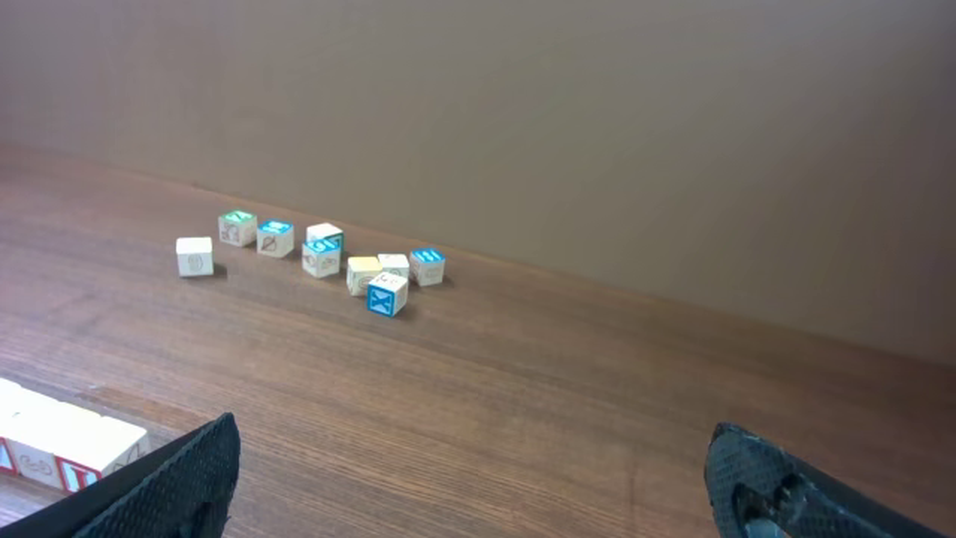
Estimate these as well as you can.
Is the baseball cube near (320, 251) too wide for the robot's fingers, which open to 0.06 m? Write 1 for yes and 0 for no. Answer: 0
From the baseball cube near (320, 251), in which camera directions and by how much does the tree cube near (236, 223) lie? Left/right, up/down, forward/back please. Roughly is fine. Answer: left 0.11 m / up 0.03 m / forward 0.03 m
